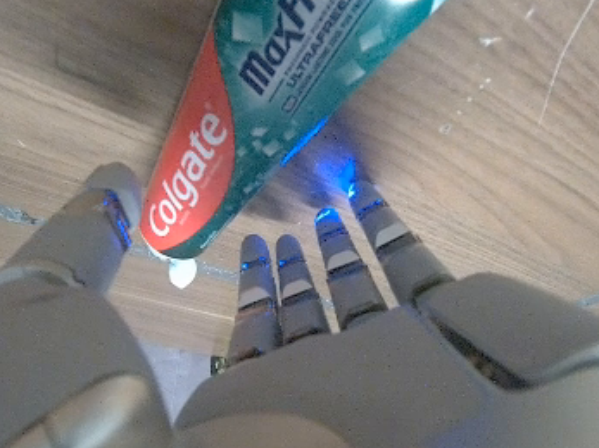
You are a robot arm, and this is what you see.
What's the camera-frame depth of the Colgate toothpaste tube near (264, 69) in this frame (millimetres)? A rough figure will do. I'd say 121 mm.
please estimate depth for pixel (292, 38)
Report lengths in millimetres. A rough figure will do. 114 mm, roughly.
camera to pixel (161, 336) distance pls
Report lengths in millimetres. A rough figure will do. That's 460 mm.
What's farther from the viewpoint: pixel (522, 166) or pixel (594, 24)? Pixel (522, 166), I'd say.
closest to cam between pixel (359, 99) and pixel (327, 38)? That's pixel (327, 38).
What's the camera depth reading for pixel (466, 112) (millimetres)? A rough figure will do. Looks like 156 mm.
